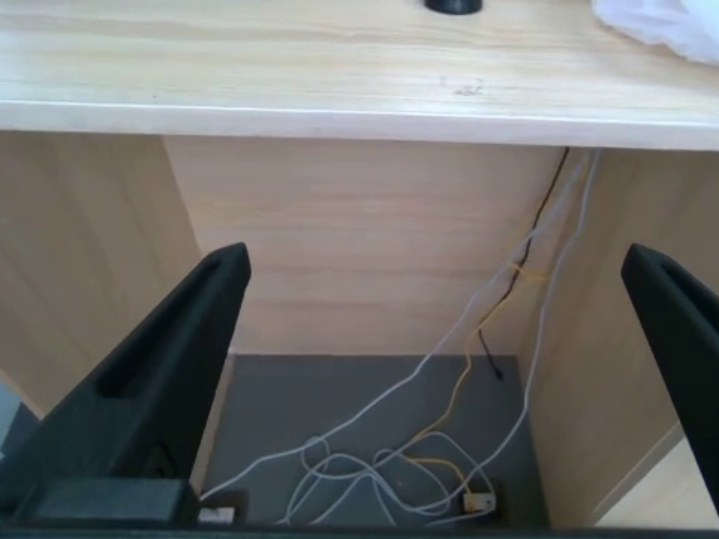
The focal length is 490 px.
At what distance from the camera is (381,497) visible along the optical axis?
1061mm

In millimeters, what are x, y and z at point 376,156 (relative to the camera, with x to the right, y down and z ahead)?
(32, -199, 877)

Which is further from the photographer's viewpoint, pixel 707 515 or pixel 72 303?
pixel 707 515

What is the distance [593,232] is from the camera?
83.0 cm

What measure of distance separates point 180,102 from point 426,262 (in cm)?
78.8

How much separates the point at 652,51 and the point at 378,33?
216 mm

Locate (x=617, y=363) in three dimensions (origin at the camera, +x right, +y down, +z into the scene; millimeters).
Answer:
(410, 150, 746)

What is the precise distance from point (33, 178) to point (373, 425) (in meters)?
0.843

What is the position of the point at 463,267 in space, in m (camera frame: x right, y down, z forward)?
(0.227, -0.003, 1.056)

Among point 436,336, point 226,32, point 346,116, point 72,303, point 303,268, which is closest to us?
point 346,116

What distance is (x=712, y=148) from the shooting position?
0.309 meters

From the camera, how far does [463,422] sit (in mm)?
1154

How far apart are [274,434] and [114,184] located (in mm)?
673

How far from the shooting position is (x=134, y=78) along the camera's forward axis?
1.089ft

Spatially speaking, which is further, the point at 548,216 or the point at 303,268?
the point at 303,268

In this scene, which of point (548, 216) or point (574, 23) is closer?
point (574, 23)

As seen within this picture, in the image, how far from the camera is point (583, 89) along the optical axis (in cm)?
32.7

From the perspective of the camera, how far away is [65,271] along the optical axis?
0.638 meters

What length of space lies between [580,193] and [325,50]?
0.658 m

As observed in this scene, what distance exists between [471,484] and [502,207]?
61.4 centimetres

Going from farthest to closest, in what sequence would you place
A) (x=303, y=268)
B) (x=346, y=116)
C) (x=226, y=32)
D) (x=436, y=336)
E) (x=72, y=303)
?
(x=436, y=336) > (x=303, y=268) > (x=72, y=303) > (x=226, y=32) > (x=346, y=116)

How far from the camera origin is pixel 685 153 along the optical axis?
58.6 cm

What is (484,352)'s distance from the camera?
1262 millimetres
